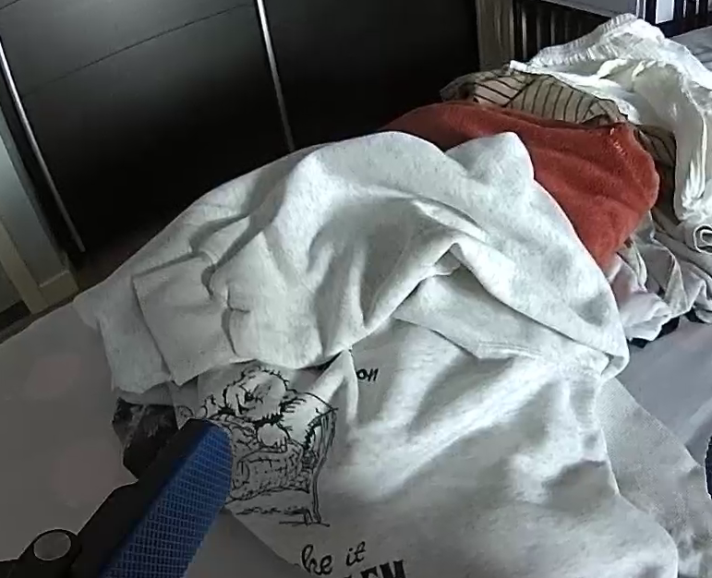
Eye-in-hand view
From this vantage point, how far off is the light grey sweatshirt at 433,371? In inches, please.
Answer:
Somewhere near 13.9 in.
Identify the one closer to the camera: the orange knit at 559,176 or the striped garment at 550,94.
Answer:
The orange knit is closest.
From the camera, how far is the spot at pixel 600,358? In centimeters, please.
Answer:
Around 35.0 cm.
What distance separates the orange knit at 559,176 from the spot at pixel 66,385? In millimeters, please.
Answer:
About 502 mm.
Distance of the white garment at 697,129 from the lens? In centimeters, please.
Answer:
That's 44.8 cm.
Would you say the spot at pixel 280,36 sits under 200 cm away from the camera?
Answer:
yes
